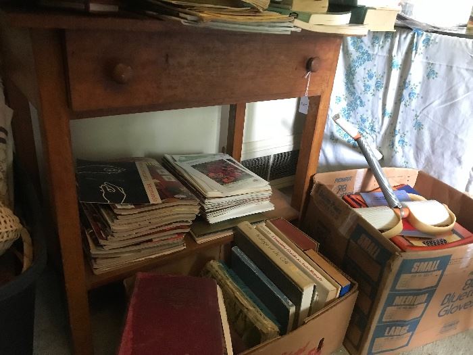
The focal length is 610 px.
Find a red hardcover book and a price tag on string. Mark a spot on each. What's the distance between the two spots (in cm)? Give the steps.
Red hardcover book: at (172, 317), depth: about 123.7 cm
Price tag on string: at (305, 98), depth: about 174.7 cm
Gap in the image plane: about 60.5 cm
Depth gap = 174.7 - 123.7 = 51.0 cm
Total distance = sqrt(gap in the image plane^2 + depth gap^2) = sqrt(60.5^2 + 51.0^2) = 79.1 cm
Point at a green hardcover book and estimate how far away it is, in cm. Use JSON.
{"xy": [241, 308], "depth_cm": 137.2}
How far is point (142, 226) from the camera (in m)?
1.365
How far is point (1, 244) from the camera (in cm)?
114.2
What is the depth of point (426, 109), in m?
1.656
